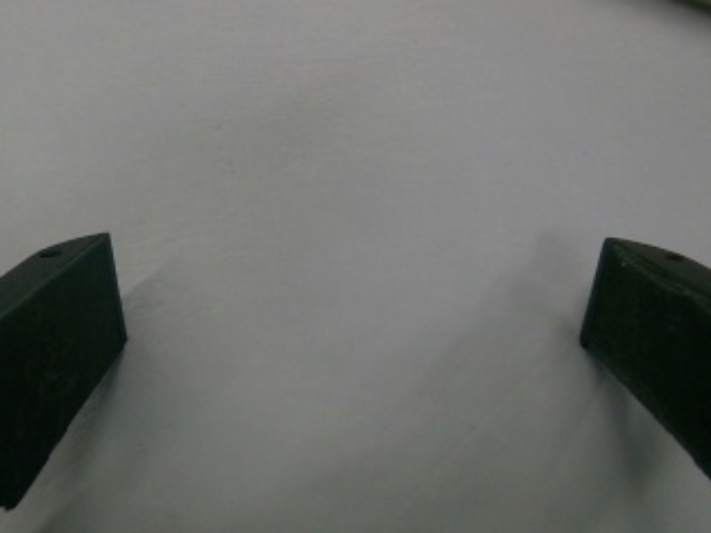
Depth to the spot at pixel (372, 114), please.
12.2 centimetres.
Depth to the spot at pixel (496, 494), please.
8.9 centimetres.
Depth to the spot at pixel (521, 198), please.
11.6 centimetres.
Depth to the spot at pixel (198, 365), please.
9.3 centimetres.
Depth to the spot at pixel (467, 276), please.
10.6 centimetres.
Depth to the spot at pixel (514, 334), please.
10.2 centimetres.
